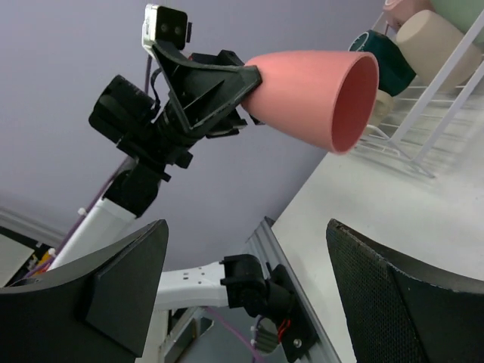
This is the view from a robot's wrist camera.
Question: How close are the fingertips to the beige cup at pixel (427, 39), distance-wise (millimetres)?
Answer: It's 416 mm.

